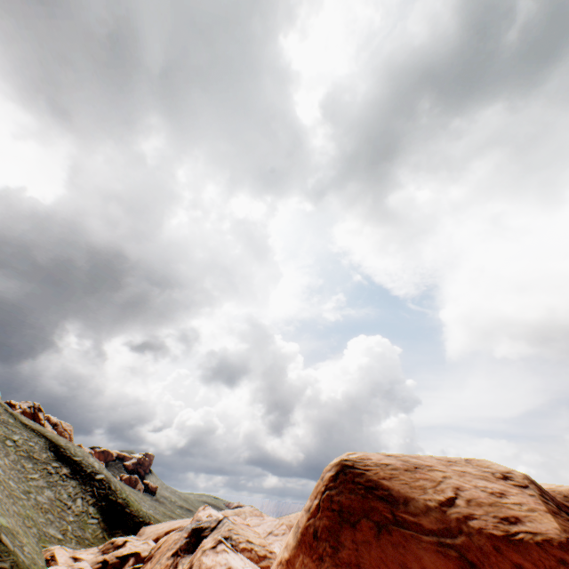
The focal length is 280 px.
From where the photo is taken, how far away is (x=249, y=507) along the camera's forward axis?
3809 centimetres

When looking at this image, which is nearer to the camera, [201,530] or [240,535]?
[240,535]

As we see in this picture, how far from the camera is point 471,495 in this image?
411 inches

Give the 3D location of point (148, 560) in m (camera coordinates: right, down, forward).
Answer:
(-10.25, 20.74, 21.38)

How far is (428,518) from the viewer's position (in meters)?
9.41

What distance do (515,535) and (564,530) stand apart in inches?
74.5

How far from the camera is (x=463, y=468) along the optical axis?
13352 mm

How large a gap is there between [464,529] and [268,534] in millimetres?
20735

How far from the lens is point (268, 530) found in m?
24.1

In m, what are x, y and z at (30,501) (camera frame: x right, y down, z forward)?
(-27.50, 23.55, 30.83)

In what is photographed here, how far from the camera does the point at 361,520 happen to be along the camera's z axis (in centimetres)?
977

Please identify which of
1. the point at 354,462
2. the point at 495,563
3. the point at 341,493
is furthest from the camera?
the point at 354,462

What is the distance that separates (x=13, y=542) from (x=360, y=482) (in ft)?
90.5

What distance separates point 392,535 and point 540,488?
9.21m

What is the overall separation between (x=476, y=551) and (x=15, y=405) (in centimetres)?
8530

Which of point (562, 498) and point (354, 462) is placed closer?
point (354, 462)

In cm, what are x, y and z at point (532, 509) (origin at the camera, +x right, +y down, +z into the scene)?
(872, 794, 1002)

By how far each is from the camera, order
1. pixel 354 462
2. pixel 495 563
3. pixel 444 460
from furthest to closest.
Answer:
1. pixel 444 460
2. pixel 354 462
3. pixel 495 563

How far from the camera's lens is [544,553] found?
8242mm

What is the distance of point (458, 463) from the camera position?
14023 mm

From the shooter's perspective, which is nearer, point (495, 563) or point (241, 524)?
point (495, 563)

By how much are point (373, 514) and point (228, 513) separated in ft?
107

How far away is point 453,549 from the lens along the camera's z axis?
854 centimetres
